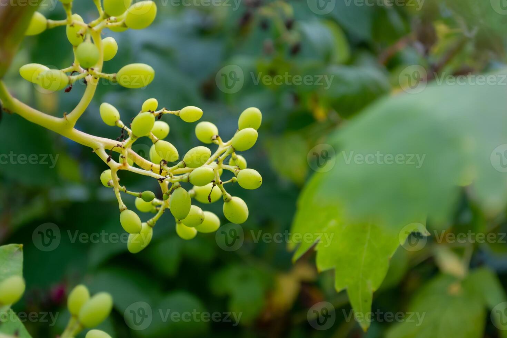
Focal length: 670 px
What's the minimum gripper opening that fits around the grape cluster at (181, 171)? 60 millimetres wide.
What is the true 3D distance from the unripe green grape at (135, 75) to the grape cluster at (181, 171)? 41 millimetres or so.
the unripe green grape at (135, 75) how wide Looks like 9 millimetres.
